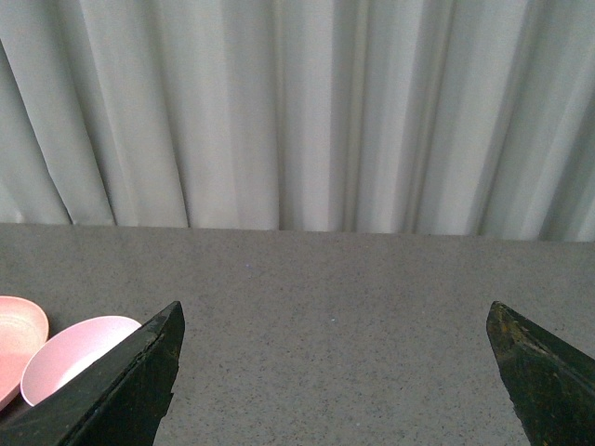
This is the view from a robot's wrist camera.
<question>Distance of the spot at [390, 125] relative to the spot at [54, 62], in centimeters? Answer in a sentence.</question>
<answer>Going straight from the spot at [54, 62] to the spot at [390, 125] covers 52.9 cm.</answer>
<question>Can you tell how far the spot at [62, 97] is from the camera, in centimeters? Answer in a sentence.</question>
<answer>The z-distance from the camera to the spot at [62, 97] is 57.9 cm.</answer>
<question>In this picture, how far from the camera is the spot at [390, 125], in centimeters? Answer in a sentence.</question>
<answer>The estimated depth of the spot at [390, 125] from the camera is 60.6 cm.</answer>
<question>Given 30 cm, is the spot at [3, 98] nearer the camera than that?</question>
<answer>no</answer>
